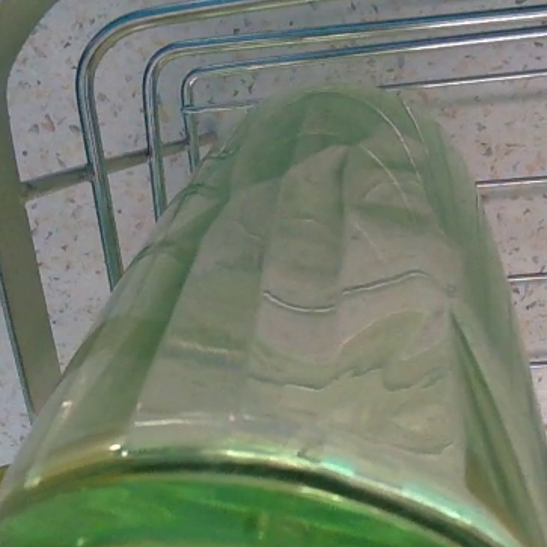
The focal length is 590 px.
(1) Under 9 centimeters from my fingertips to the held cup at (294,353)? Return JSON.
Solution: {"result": true}
